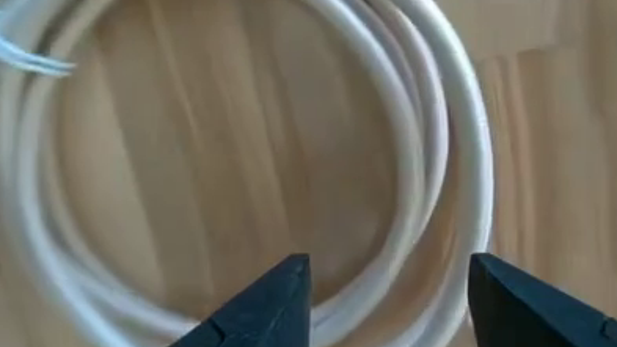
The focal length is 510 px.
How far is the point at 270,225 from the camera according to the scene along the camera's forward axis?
154 mm

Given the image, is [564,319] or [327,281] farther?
[327,281]

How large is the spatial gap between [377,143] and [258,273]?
0.180 ft

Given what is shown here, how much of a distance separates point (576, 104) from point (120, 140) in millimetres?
132

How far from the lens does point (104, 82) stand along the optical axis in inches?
6.11

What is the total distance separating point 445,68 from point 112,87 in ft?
0.317

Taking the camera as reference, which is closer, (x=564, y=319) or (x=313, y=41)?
(x=564, y=319)

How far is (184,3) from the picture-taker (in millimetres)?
147

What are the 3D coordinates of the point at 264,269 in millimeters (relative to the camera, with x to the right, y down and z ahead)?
(-13, 30, 157)

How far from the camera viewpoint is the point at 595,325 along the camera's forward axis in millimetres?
68

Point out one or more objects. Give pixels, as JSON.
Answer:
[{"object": "smooth white coiled cable", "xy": [230, 123]}]

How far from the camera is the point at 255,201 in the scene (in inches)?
6.06

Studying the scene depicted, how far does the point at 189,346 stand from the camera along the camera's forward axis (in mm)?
67

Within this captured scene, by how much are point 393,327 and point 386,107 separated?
0.067 meters

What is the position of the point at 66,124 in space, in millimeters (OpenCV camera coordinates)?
(-73, -15, 160)

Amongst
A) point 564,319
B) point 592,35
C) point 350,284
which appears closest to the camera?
point 564,319

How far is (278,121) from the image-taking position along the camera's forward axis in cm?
14.8

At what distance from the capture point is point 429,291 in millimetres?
149
